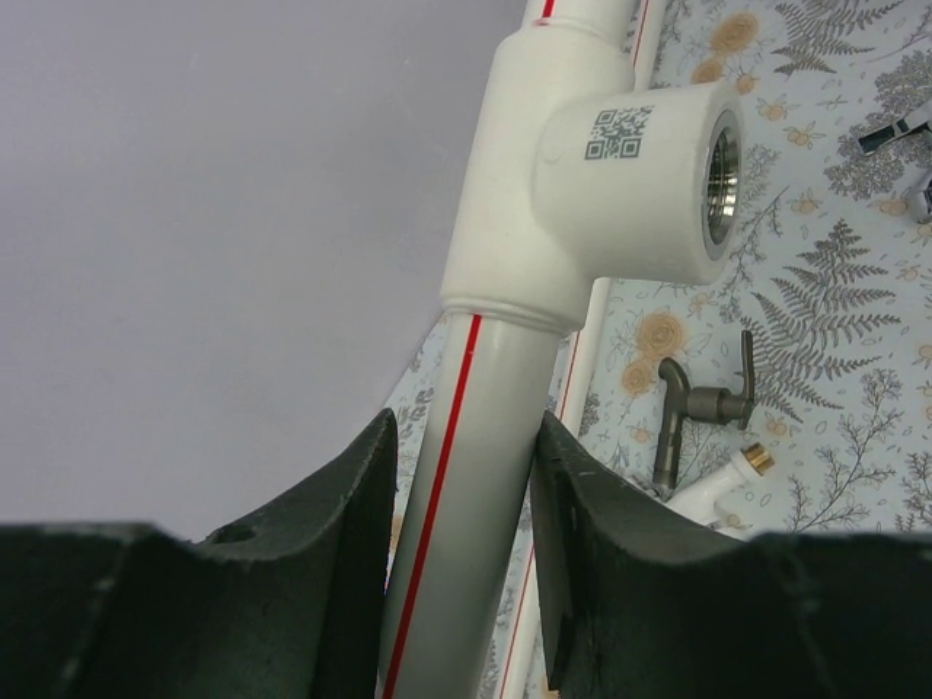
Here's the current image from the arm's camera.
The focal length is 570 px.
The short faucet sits three hundred forty-six millimetres from the gripper's fingertips.
